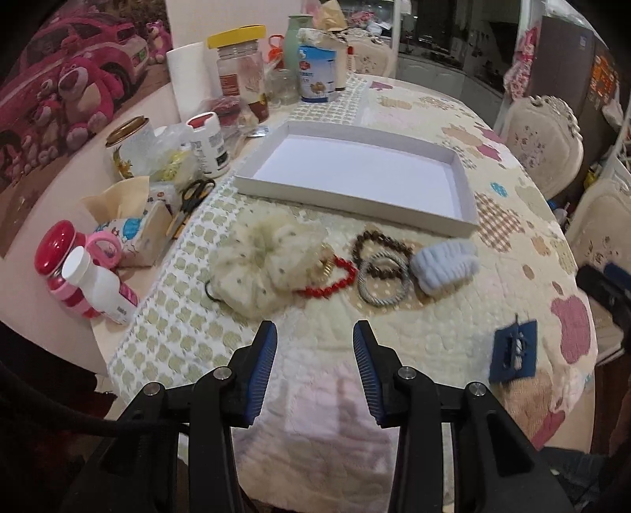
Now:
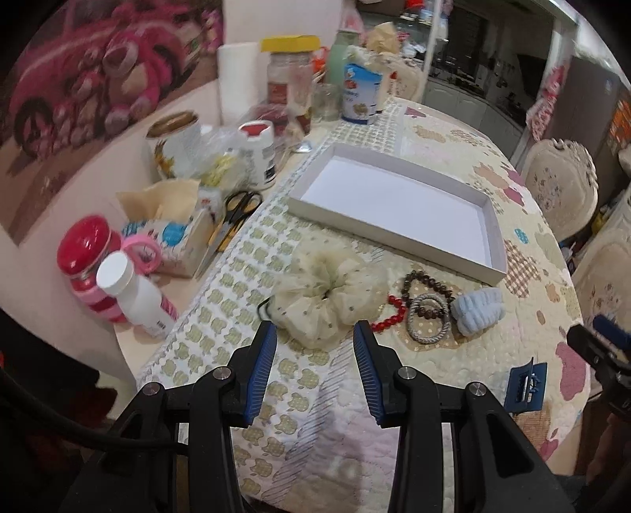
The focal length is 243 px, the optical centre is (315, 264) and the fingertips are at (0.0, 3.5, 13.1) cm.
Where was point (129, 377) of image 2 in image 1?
[103, 366]
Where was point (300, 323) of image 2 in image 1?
[235, 293]
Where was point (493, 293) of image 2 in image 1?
[459, 244]
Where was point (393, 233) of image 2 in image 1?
[347, 196]
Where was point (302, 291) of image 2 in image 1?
[238, 261]
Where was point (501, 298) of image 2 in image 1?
[473, 251]
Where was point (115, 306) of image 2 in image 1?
[84, 299]
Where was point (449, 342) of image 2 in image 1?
[412, 304]
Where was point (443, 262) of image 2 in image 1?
[405, 220]
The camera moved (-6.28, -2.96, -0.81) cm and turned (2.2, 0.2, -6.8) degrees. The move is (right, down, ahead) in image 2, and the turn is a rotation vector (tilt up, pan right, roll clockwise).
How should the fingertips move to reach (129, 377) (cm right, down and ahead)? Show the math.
Same point in image 1: (103, 366)
Lens distortion: too large to triangulate
Depth by eye ≈ 20.6 cm
Right of the camera ≈ -22.6 cm
Down from the camera ≈ 13.6 cm
From the fingertips = (right, down, depth) - fingertips = (-22.6, 13.6, 20.6) - (0.0, 3.5, 13.1) = (-22.6, 10.1, 7.5) cm
Between the fingers? no
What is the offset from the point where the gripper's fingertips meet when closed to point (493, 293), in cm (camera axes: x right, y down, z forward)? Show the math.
Same point in image 1: (459, 244)
Lens distortion: too large to triangulate
Depth by eye ≈ 23.9 cm
Right of the camera ≈ 21.9 cm
Down from the camera ≈ 3.5 cm
From the fingertips = (right, down, depth) - fingertips = (21.9, 3.5, 23.9) - (0.0, 3.5, 13.1) = (21.9, 0.0, 10.8) cm
Between the fingers? no
